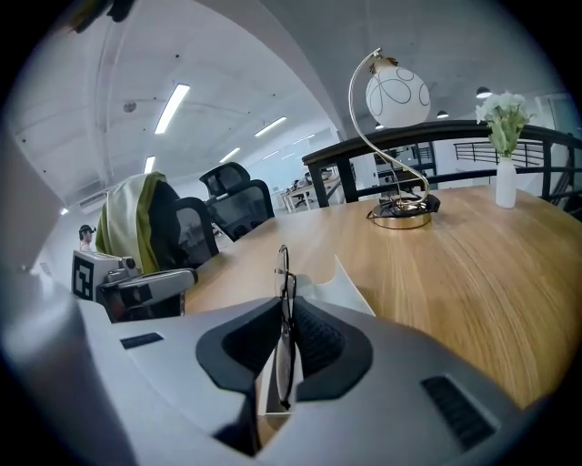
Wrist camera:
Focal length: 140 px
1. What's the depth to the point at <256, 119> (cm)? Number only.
391.1
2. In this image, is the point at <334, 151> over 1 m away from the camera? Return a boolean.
False
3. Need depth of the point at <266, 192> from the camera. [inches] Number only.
31.8
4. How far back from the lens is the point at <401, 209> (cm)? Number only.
26.9
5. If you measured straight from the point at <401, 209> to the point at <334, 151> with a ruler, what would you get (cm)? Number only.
41.1
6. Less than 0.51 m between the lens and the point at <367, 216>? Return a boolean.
True
